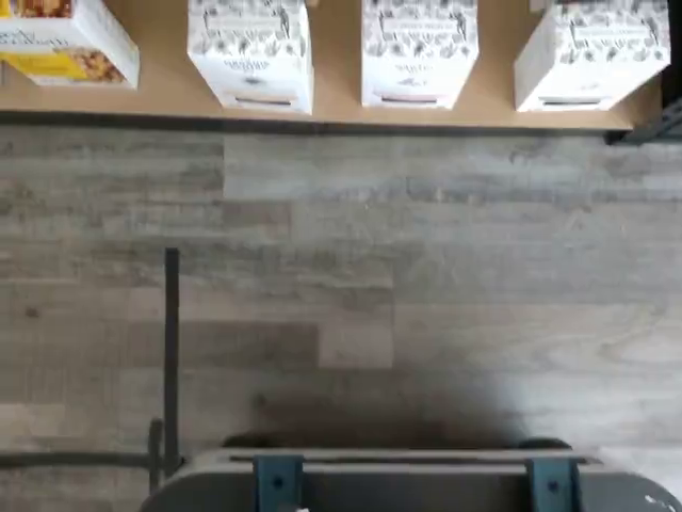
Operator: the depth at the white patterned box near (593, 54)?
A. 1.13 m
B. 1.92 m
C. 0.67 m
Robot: C.
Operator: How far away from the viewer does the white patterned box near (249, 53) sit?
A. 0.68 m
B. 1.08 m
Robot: A.
